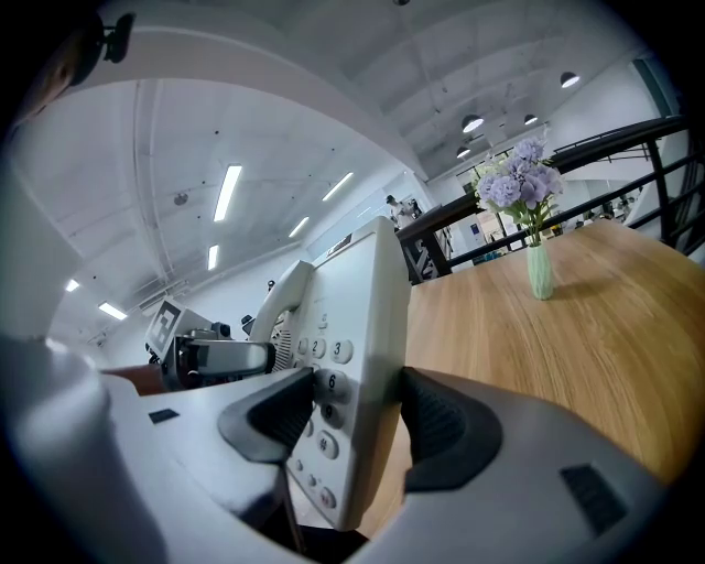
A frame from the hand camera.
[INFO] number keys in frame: Yes
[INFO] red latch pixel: No red latch visible
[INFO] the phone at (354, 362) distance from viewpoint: 0.3 feet
